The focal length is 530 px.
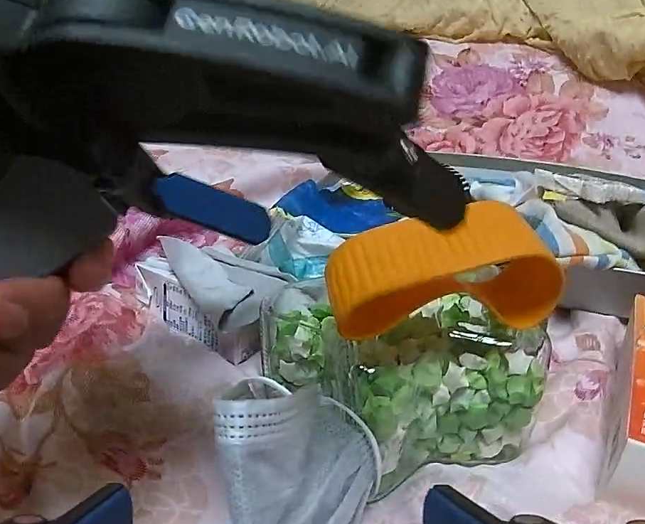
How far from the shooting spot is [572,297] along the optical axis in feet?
1.031

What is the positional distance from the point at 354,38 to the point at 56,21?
2.27 inches

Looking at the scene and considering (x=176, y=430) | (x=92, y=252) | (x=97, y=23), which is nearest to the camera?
(x=97, y=23)

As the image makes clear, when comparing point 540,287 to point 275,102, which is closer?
point 275,102

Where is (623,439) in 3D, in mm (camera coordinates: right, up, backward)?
(130, -68, -189)

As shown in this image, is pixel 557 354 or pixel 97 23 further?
pixel 557 354

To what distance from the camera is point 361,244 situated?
0.220 metres

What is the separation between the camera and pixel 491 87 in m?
0.711

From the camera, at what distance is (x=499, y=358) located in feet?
0.752

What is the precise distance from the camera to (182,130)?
0.393 ft

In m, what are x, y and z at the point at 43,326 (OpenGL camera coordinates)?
(-0.070, -0.014, -0.119)

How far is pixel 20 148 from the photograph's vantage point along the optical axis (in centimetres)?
11.6

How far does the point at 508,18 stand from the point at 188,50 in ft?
2.675

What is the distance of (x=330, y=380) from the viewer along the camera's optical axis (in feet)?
0.768

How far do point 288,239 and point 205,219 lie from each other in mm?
105

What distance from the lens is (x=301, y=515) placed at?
143 mm

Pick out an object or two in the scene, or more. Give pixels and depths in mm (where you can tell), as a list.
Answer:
- grey face mask (293, 497): 142 mm
- orange band (442, 269)

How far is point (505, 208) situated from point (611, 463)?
121 millimetres
